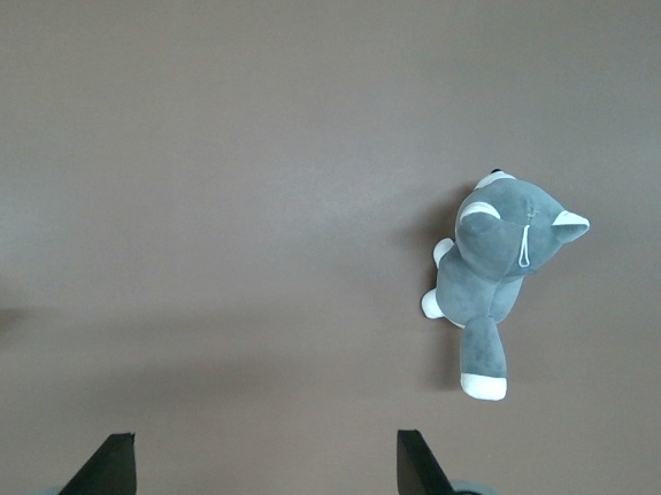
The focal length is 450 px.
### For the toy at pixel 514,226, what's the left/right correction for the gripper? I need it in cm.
Measured sideways from the fingers, the position of the toy at pixel 514,226 is 24.7 centimetres to the right.

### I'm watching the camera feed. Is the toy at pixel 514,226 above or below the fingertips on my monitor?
In the 2D image, the toy at pixel 514,226 is above the fingertips.

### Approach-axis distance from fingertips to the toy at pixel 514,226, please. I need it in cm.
The forward distance from the fingertips along the gripper's pointing direction to the toy at pixel 514,226 is 31.8 centimetres.

